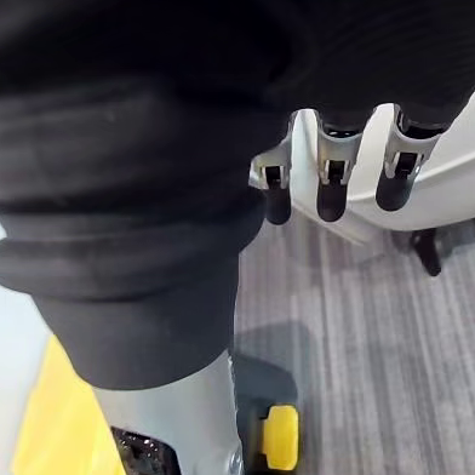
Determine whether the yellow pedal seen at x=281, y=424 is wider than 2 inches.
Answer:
yes
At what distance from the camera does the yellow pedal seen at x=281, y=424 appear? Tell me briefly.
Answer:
29.8 inches, roughly.
